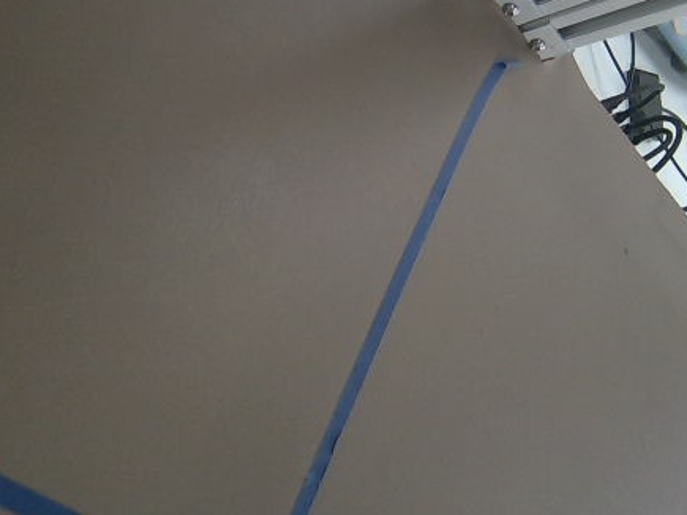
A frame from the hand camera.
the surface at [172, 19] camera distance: 32 centimeters
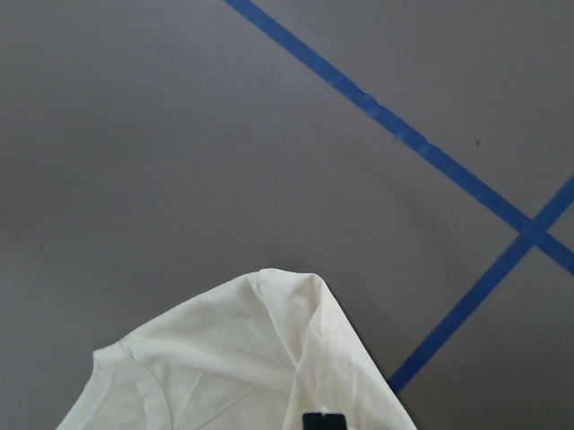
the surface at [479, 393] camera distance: 25 centimeters
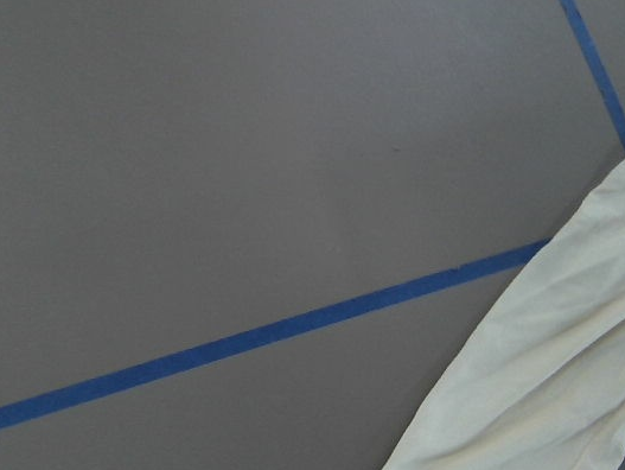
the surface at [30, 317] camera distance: 27 centimeters
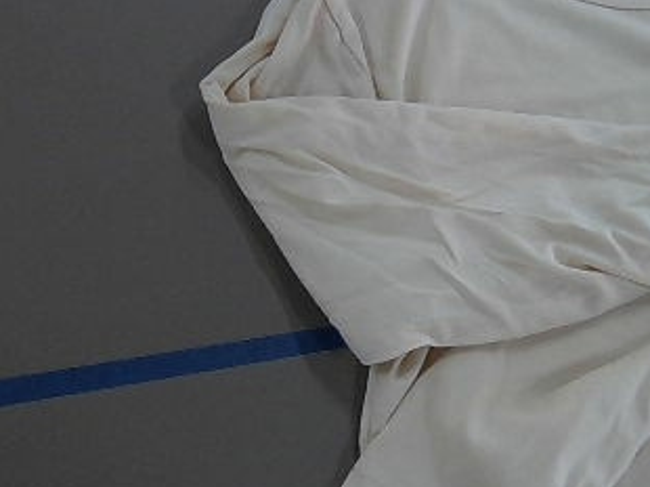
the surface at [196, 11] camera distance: 45 centimeters
